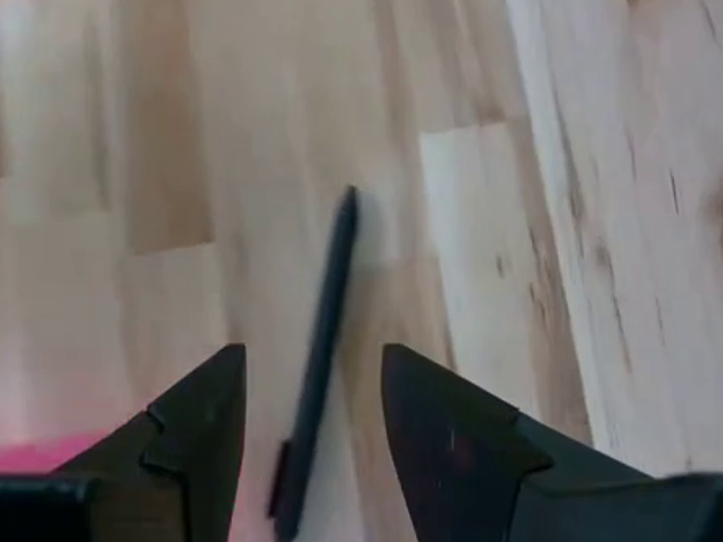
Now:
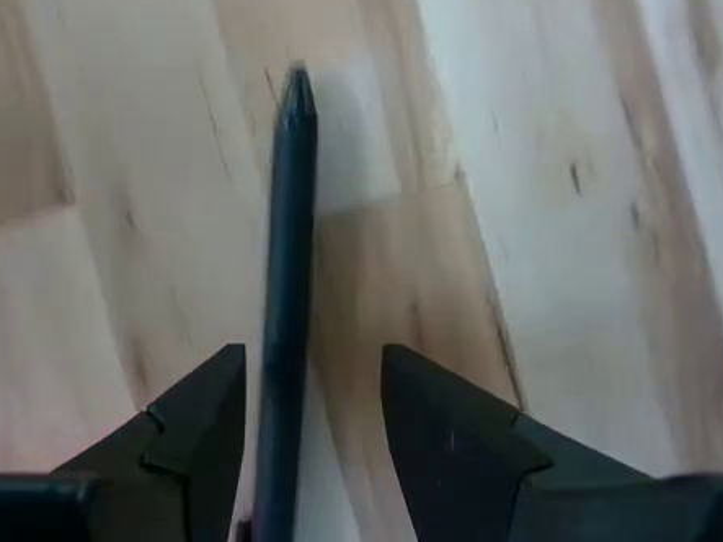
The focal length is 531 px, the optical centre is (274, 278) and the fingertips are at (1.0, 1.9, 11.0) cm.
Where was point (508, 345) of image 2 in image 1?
[454, 365]
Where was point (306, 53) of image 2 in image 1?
[355, 173]
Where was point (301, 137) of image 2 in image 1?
[348, 221]
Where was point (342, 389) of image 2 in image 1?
[354, 378]
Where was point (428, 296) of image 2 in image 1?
[410, 330]
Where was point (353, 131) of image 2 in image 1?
[378, 221]
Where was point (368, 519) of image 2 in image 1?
[362, 466]
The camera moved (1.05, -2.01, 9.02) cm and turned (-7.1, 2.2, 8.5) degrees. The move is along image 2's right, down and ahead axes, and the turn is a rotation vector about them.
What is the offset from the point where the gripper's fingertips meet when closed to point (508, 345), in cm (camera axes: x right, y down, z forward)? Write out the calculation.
In image 1: (454, 365)
Lens distortion: small
With the camera's turn undone = (454, 365) rotated by (7.1, -2.2, -8.5) degrees = (436, 273)
Parallax in x = 436 - 508 = -72 px
Pixels from centre = 436 - 274 = 162 px
Depth = (focal length * move right - pixels from centre * move ahead) / parallax = (531 * 1.05 - 162 * 9.02) / (-72) = (557.55 - 1461.24) / (-72) = -903.69 / (-72) = 12.6 cm
Right of the camera = (x - centre x) * depth / focal length = (508 - 274) * 12.6 / 531 = 5.6 cm
Down from the camera = (y - centre y) * depth / focal length = (345 - 278) * 12.6 / 531 = 1.6 cm
From the fingertips = (right, down, depth) - fingertips = (5.6, 1.6, 12.6) - (1.0, 1.9, 11.0) = (4.6, -0.3, 1.6) cm
Between the fingers? no
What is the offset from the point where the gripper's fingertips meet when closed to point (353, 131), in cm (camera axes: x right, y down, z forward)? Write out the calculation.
In image 1: (378, 221)
Lens distortion: small
With the camera's turn undone = (378, 221) rotated by (7.1, -2.2, -8.5) degrees = (345, 140)
Parallax in y = 140 - 131 = 9 px, too small to triangulate
Depth by eye: about 12.1 cm
Right of the camera = (x - centre x) * depth / focal length = (353 - 274) * 12.1 / 531 = 1.8 cm
Down from the camera = (y - centre y) * depth / focal length = (131 - 278) * 12.1 / 531 = -3.3 cm
From the fingertips = (right, down, depth) - fingertips = (1.8, -3.3, 12.1) - (1.0, 1.9, 11.0) = (0.8, -5.2, 1.1) cm
Between the fingers? no
